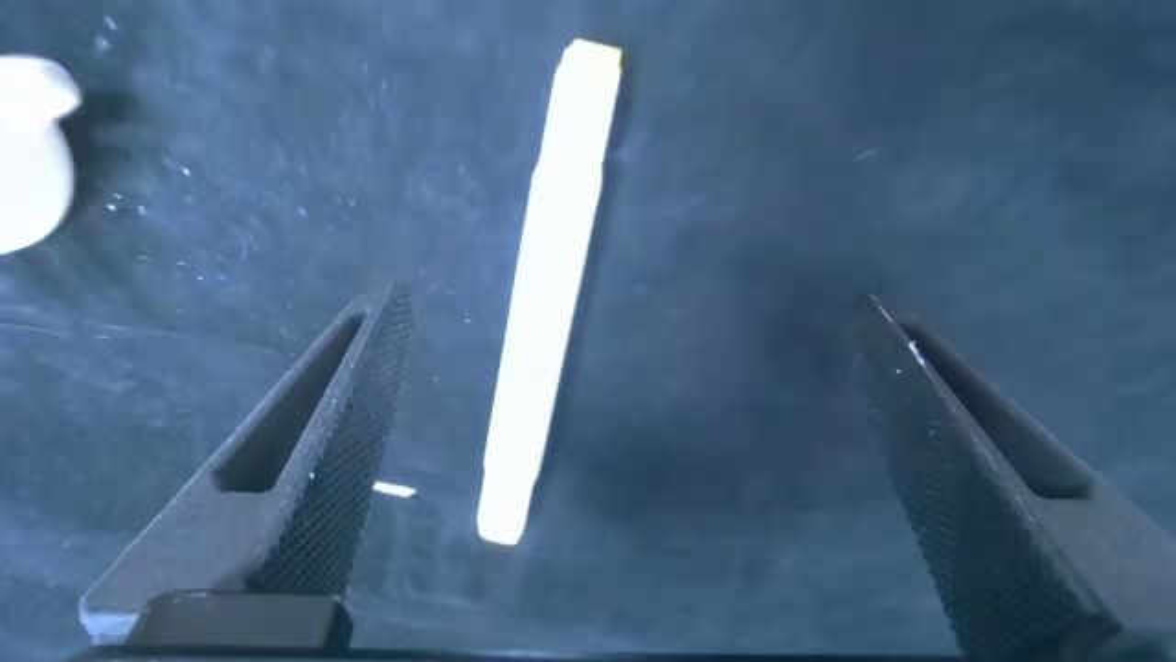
Input: what depth is the white marker pen at
No need to be exact. Say it as you would aloud.
Output: one hundred seventy millimetres
Input: Is the white marker pen small enough across to fit a 40 millimetres opening?
Output: yes
